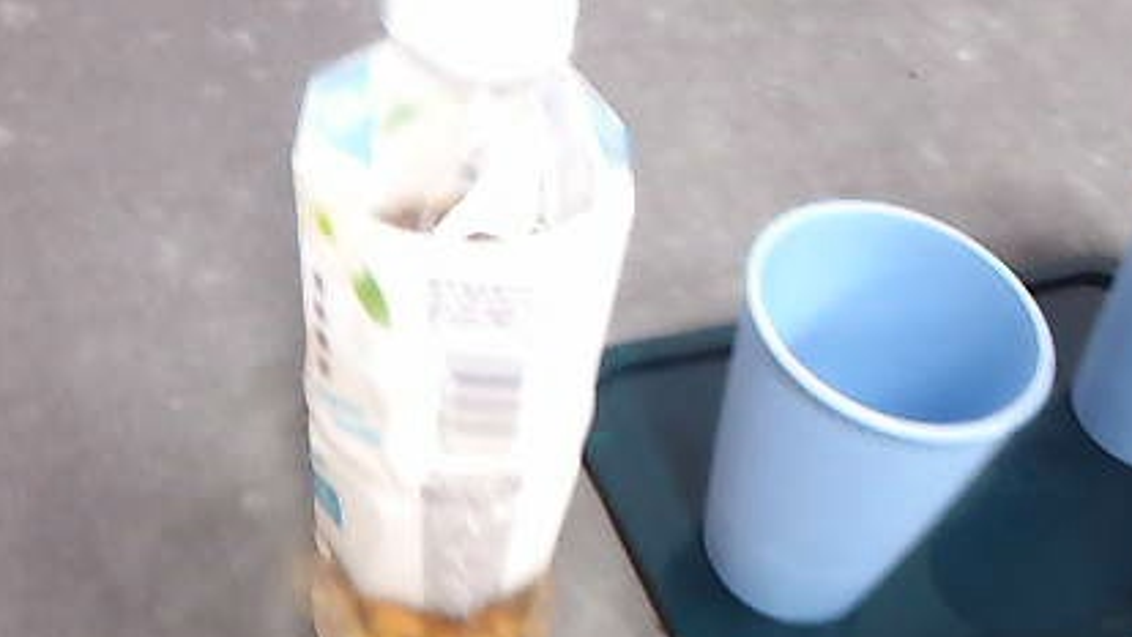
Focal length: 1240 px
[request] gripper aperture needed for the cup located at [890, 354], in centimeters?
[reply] Close to 7.4 cm.
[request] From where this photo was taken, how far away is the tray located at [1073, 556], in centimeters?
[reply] It's roughly 43.2 cm from the lens.
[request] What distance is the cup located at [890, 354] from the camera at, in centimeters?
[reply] Close to 37.2 cm.
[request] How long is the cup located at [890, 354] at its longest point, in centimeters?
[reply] I make the cup located at [890, 354] about 12.0 cm.
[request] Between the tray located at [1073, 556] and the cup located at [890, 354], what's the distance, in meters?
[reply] Around 0.113 m.
